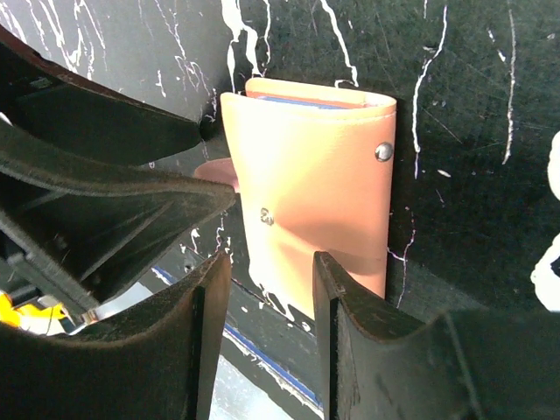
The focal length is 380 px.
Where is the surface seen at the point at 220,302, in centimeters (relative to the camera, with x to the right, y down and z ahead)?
(-2.0, 3.1, 12.7)

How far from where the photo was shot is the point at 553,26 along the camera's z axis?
0.090m

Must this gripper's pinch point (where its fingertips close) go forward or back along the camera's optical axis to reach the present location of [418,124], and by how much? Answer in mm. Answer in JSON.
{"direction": "back", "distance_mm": 24}

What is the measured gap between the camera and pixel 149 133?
198mm

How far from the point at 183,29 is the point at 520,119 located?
6.10 inches

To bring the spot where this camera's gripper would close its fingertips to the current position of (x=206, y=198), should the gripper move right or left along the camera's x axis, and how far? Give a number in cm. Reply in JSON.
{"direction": "left", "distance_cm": 2.9}

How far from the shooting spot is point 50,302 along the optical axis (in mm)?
153

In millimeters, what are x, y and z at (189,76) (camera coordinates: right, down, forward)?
(-48, -70, 201)

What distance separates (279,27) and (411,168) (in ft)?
0.242

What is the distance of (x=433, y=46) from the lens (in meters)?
0.111

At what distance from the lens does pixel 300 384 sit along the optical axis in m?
0.280

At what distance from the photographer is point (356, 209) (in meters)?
0.142

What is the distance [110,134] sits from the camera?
0.188 metres

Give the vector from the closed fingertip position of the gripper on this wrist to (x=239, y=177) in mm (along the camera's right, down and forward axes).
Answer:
(-14, -34, 28)

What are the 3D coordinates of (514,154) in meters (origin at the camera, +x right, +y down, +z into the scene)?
(0.068, -0.016, 0.108)

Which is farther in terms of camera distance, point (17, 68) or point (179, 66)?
point (179, 66)

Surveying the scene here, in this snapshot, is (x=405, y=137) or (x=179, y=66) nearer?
(x=405, y=137)

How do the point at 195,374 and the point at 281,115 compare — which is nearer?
the point at 195,374

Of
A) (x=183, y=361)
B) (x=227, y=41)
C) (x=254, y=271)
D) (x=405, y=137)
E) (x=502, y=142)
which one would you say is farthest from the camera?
(x=254, y=271)

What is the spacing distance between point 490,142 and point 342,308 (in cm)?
7.0

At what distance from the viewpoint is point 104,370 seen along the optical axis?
4.9 centimetres

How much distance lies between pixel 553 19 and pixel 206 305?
113 millimetres

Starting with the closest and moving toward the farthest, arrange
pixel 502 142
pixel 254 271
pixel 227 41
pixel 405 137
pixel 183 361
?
pixel 183 361, pixel 502 142, pixel 405 137, pixel 227 41, pixel 254 271

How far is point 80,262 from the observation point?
14.8 cm

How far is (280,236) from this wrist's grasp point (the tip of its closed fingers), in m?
0.023

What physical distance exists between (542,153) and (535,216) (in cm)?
2.0

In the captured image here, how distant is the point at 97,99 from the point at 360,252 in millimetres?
135
